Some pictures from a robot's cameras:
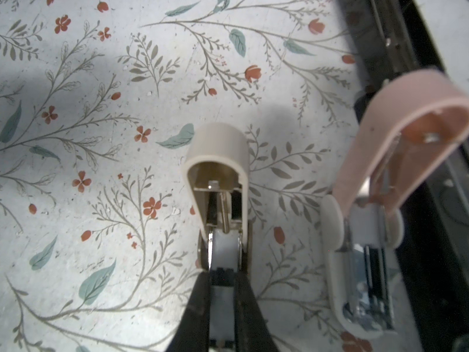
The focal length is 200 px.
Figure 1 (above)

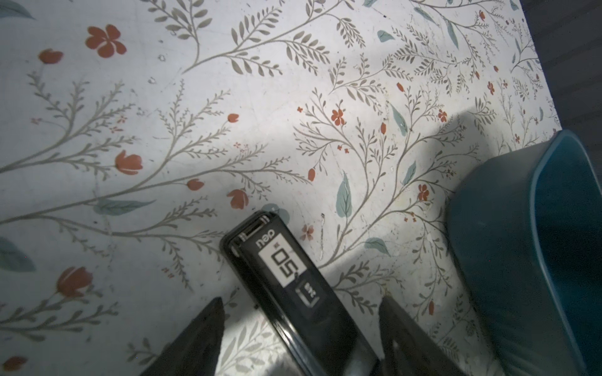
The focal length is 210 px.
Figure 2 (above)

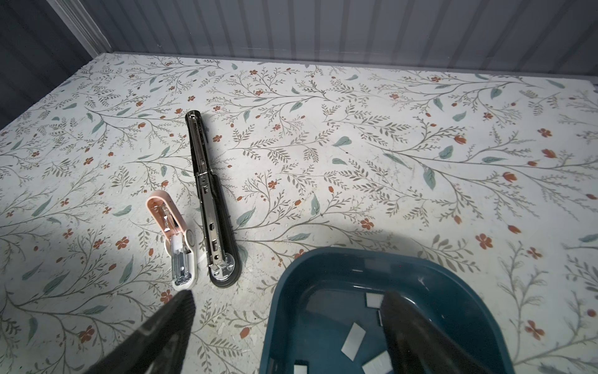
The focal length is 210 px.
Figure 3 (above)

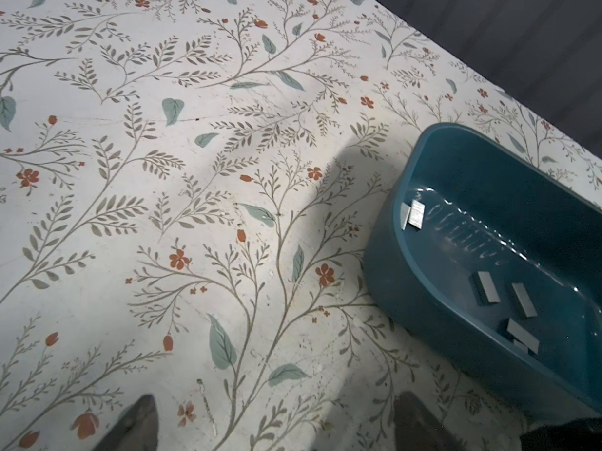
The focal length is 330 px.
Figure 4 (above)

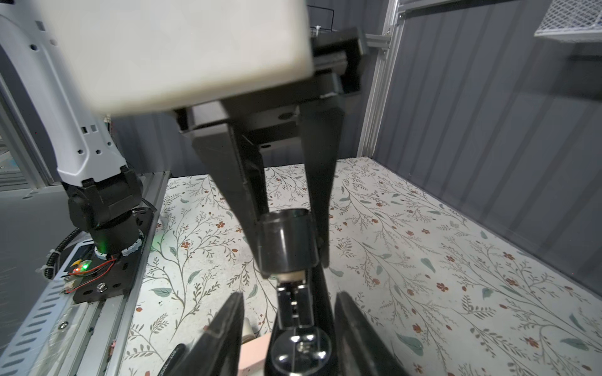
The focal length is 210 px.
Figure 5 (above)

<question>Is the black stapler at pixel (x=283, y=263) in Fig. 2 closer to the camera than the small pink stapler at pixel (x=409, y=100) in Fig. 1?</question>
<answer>no</answer>
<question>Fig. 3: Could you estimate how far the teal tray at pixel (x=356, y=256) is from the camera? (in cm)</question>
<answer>18.4 cm</answer>
